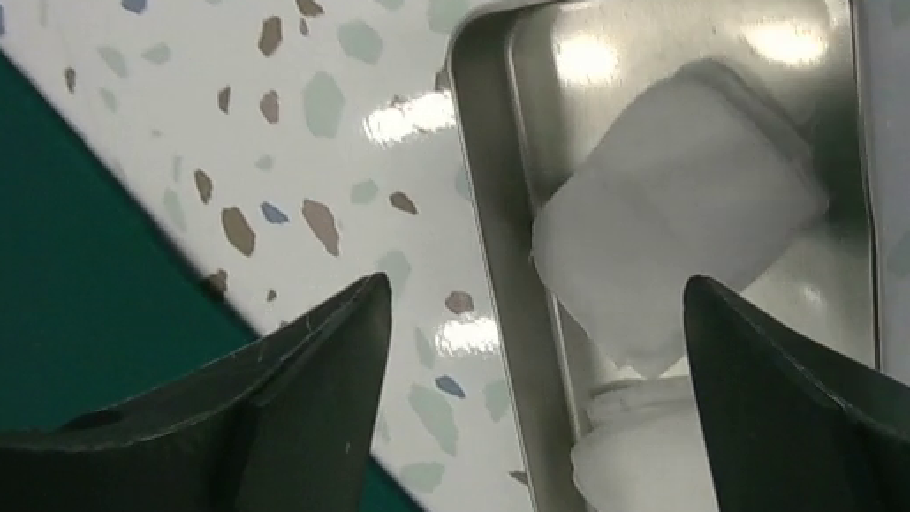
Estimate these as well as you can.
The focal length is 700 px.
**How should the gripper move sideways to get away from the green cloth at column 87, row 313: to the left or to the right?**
Right

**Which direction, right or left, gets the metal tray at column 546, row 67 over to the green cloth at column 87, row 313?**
Left

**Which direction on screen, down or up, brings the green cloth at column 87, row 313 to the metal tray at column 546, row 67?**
Up

